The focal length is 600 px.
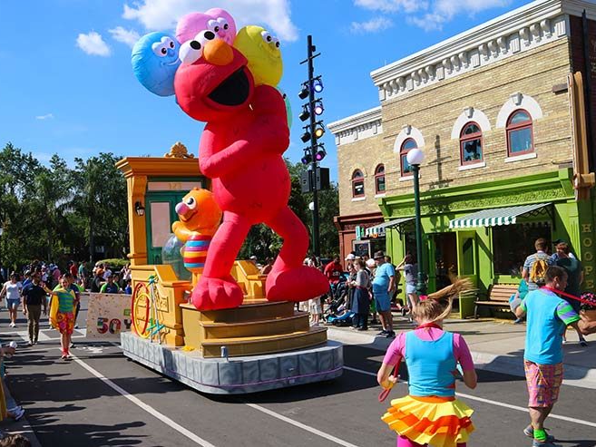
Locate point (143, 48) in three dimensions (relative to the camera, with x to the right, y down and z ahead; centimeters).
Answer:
(-222, -252, 875)

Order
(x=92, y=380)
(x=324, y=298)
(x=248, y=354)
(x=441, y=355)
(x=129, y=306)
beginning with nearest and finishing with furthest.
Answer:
(x=441, y=355) → (x=248, y=354) → (x=92, y=380) → (x=129, y=306) → (x=324, y=298)

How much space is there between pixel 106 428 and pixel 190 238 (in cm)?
343

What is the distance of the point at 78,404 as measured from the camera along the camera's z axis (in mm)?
7697

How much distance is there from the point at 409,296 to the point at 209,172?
6379 millimetres

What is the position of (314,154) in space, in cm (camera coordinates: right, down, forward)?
(45, -191, 1673)

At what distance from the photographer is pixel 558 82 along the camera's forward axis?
12867 mm

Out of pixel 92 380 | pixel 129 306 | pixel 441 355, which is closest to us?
pixel 441 355

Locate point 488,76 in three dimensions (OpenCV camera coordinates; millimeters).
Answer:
(4589, -3540, 14492)

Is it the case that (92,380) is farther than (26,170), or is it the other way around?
(26,170)

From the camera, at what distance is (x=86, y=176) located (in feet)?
172

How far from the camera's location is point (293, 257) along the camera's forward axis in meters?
8.63

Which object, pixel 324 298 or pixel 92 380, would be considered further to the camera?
pixel 324 298

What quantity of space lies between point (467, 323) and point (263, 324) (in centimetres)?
690

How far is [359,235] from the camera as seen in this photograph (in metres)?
21.6

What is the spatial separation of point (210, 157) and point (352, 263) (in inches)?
271

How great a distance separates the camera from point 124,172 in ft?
37.0

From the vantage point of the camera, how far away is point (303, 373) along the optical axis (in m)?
7.82

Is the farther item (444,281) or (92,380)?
(444,281)

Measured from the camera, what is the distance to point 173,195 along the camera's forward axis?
38.4 feet

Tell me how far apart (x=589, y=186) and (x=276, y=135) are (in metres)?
7.49

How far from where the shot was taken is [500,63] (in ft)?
46.6

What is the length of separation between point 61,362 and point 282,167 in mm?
5801
